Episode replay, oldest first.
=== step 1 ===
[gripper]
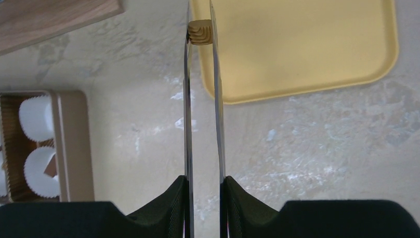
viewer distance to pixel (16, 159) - 324 millimeters
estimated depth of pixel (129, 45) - 316 millimeters
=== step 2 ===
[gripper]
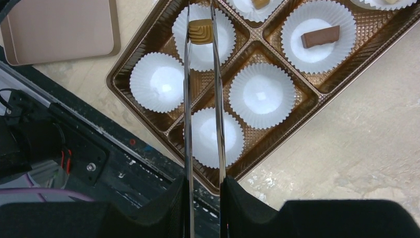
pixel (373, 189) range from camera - 272 millimeters
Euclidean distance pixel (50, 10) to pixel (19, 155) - 220 millimeters
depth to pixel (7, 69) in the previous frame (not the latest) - 356 millimeters
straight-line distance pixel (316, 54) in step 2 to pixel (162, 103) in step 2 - 191 millimeters
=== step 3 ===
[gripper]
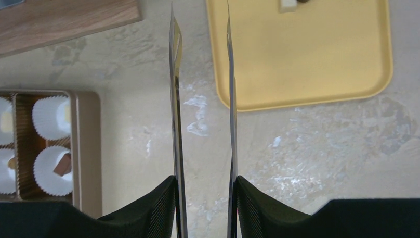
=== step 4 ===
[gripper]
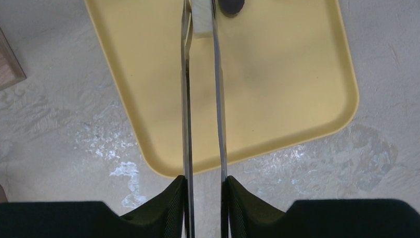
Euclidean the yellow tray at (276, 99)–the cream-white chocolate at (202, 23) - 103 millimeters
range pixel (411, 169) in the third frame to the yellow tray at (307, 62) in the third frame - 197 millimeters
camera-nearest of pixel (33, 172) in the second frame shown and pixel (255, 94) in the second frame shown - pixel (255, 94) in the second frame shown
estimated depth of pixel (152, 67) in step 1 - 313 millimeters
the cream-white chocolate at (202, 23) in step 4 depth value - 208 millimeters
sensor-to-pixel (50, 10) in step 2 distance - 341 millimeters
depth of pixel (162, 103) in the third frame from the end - 292 millimeters
